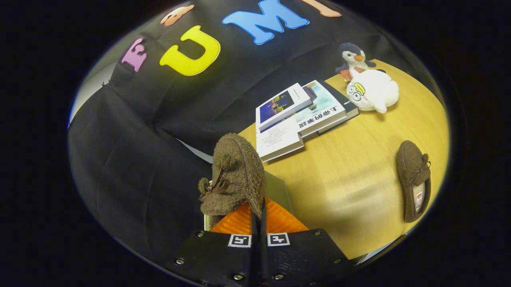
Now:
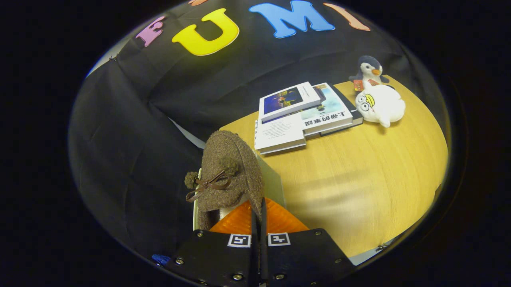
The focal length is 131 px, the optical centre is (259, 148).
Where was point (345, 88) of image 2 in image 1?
[336, 82]
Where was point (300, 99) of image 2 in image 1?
[291, 102]
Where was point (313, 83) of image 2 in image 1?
[303, 83]
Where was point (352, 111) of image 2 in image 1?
[345, 104]
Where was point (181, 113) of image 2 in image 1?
[187, 132]
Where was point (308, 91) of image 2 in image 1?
[298, 93]
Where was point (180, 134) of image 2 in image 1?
[190, 153]
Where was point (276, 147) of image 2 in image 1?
[276, 153]
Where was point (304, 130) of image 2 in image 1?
[299, 133]
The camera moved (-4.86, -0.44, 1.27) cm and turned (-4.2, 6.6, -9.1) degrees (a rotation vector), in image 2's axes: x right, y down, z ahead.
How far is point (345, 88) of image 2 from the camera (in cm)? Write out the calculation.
Match in image 1: (336, 82)
Lens distortion: too large to triangulate
Estimated depth: about 46.0 cm
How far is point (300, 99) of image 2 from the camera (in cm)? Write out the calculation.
Match in image 1: (291, 102)
Lens distortion: too large to triangulate
Estimated depth: about 41.4 cm
